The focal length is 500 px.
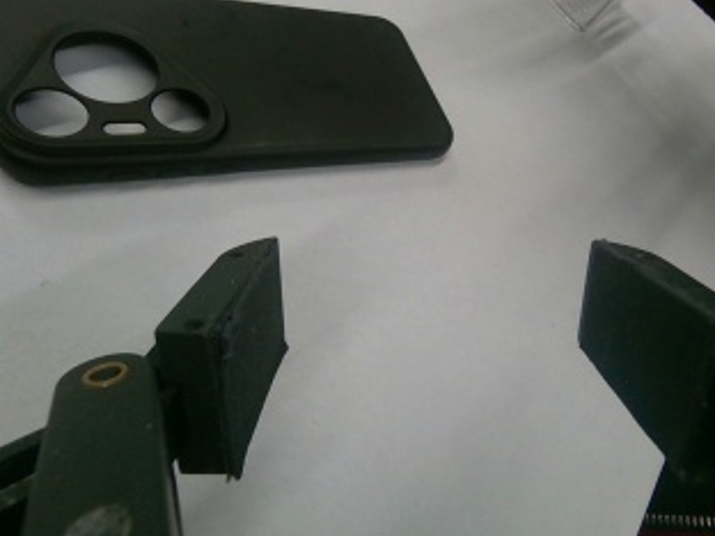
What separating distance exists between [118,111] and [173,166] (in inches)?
0.86

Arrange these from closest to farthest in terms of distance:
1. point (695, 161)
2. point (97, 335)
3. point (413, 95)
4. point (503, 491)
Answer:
1. point (97, 335)
2. point (503, 491)
3. point (413, 95)
4. point (695, 161)

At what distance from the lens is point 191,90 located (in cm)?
16.9

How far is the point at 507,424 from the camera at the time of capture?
173mm

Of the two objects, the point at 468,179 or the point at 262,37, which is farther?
the point at 468,179

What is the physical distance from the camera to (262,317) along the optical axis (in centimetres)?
9.0

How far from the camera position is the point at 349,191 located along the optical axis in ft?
0.63

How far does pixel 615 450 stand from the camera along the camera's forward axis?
186 millimetres

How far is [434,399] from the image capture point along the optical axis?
16.6cm

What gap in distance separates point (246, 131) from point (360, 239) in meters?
0.06

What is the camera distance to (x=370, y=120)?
0.654 feet

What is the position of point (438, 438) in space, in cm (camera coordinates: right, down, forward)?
(2.7, 5.6, 16.1)

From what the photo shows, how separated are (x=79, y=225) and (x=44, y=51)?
0.183ft

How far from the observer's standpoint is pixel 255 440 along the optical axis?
13.9 cm

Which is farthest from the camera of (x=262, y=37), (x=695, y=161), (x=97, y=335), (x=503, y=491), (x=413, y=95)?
(x=695, y=161)

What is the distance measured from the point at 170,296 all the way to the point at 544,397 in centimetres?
13.6

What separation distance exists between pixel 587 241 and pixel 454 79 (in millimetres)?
105

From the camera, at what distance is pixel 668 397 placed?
78 mm

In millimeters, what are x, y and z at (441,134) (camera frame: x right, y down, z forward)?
(36, -58, 213)

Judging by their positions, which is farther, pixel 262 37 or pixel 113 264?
pixel 262 37

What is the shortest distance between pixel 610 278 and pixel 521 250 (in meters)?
0.12

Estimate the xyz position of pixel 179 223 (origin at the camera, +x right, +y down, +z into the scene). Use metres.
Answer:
(-0.056, -0.014, 0.159)

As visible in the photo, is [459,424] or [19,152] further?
[459,424]
